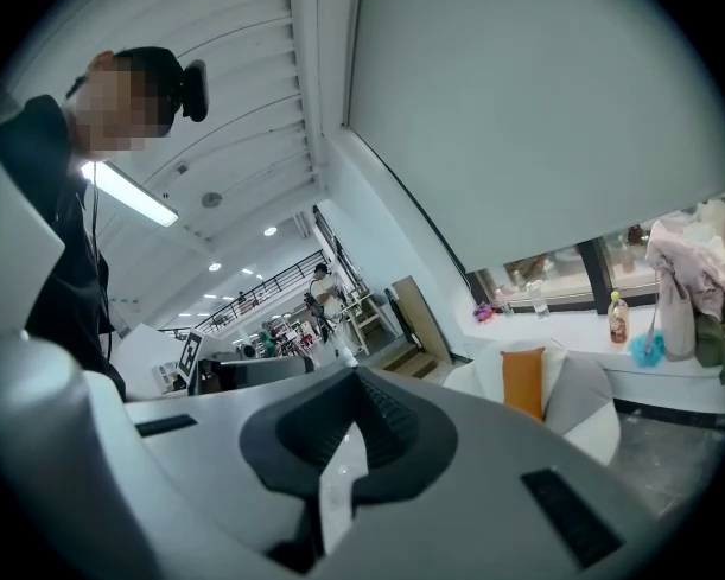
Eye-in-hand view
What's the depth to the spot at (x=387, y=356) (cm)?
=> Approx. 233.7 centimeters.
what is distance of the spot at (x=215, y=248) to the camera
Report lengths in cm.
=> Approx. 214.3 centimeters.
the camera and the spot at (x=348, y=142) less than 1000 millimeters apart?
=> No.
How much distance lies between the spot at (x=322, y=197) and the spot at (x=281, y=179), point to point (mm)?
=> Approx. 648 millimeters.
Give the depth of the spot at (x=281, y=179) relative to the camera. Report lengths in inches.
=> Approx. 79.2 inches.
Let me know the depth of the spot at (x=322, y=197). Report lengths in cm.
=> Approx. 245.6 centimeters.
